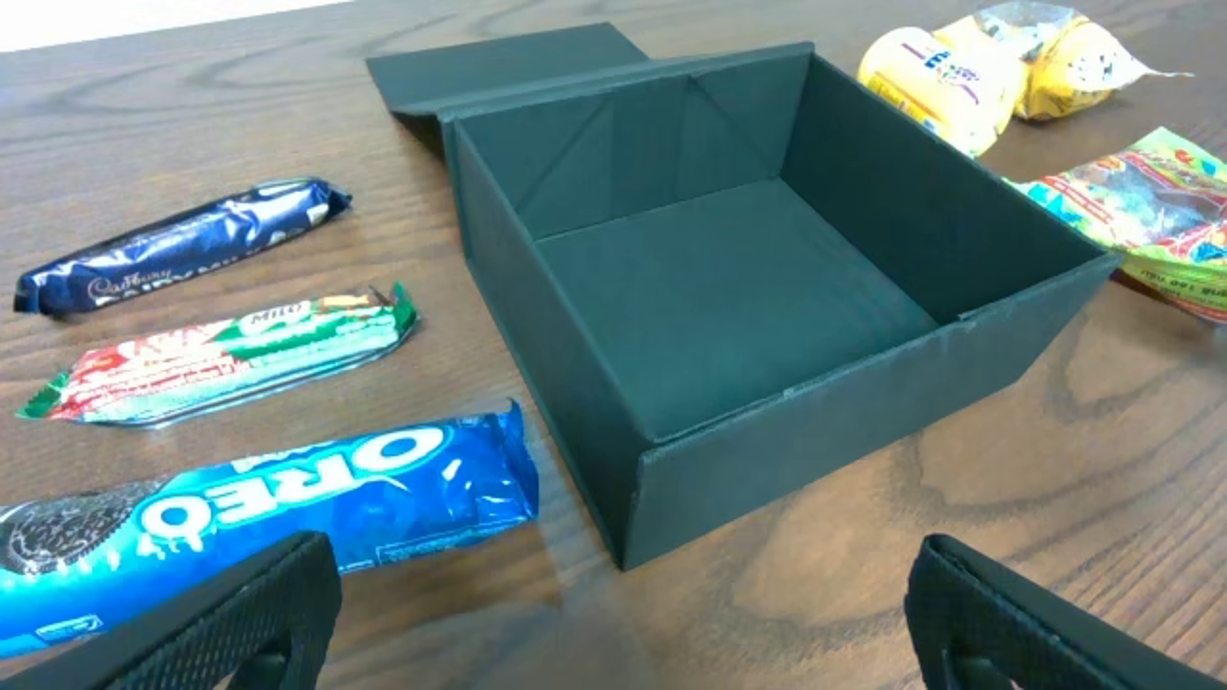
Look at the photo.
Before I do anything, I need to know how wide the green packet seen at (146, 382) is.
I'd put it at 3.3cm.
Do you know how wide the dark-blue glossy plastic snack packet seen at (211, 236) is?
I'd estimate 2.8cm.
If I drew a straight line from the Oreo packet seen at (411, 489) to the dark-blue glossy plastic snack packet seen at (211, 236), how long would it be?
Close to 18.6cm.
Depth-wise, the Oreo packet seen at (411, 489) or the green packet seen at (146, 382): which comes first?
Looks like the Oreo packet.
